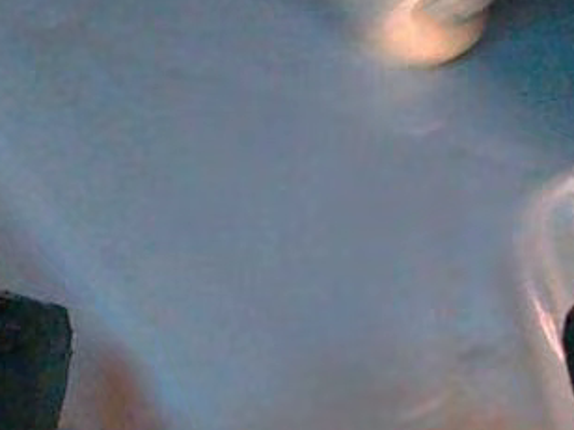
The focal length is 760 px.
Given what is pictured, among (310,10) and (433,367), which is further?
(310,10)

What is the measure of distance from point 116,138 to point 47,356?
9.0 centimetres

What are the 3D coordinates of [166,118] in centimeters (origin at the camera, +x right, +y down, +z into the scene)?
(-2.9, -2.3, 18.4)

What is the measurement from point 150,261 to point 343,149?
66 mm

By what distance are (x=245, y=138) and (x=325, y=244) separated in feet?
0.121

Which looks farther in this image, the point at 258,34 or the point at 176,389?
the point at 258,34

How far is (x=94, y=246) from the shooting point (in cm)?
14.6

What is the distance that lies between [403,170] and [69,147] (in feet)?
0.267

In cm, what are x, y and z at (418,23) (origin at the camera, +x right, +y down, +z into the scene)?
(4.1, -5.9, 23.9)

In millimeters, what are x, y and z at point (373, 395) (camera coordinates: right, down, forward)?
(16, 34, 139)

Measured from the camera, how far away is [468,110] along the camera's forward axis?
21.8cm

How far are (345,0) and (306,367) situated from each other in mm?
141

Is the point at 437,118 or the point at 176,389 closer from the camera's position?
the point at 176,389

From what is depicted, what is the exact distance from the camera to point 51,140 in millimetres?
167

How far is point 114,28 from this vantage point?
7.99 inches

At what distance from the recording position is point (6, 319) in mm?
83

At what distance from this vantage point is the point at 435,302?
162 mm

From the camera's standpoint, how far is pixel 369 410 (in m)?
0.136

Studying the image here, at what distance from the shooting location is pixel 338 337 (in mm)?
147

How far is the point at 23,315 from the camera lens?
0.283 ft
